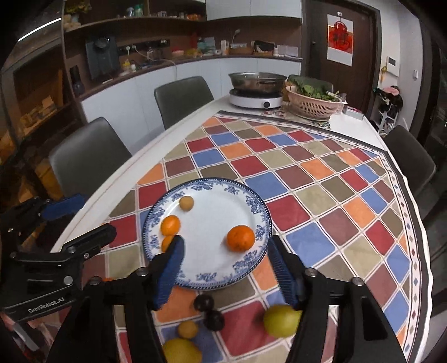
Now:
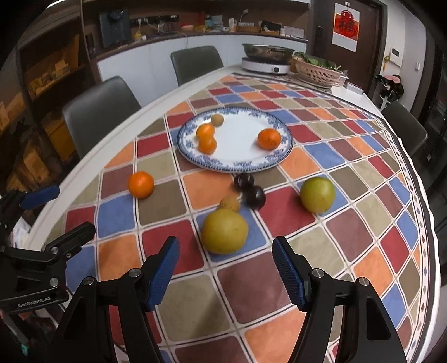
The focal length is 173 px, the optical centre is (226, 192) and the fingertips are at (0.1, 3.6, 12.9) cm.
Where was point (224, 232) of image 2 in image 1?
[176, 362]
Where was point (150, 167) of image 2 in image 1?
[120, 263]
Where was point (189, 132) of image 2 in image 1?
[156, 222]
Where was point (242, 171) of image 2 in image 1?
[204, 288]
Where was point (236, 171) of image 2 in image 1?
[198, 289]
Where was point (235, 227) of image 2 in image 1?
[186, 362]
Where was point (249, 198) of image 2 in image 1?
[207, 324]
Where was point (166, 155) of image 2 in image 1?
[134, 249]
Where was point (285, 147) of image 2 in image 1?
[260, 247]
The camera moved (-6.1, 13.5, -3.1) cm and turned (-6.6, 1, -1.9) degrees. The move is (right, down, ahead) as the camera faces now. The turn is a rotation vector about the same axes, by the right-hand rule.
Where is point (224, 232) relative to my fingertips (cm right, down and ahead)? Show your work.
Same point in image 1: (176, 362)
Lens distortion: too large to triangulate
Depth ~ 15.9 cm
Right of the camera = (x - centre x) * depth / focal length = (224 - 226) * 15.9 / 173 = -0.2 cm
Down from the camera = (y - centre y) * depth / focal length = (232 - 192) * 15.9 / 173 = 3.7 cm
From the fingertips = (right, down, depth) - fingertips = (-0.2, 3.7, 15.9) - (0.1, 3.6, 12.9) = (-0.3, 0.1, 3.0) cm
Between the fingers? no
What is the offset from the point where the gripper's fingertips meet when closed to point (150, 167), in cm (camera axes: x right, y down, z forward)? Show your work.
Same point in image 1: (120, 263)
Lens distortion: too large to triangulate
Depth ~ 28.1 cm
Right of the camera ~ -13.4 cm
Down from the camera ~ -4.4 cm
From the fingertips = (right, down, depth) - fingertips = (-13.4, -4.4, 28.1) - (0.1, 3.6, 12.9) = (-13.5, -8.0, 15.2) cm
Between the fingers? no
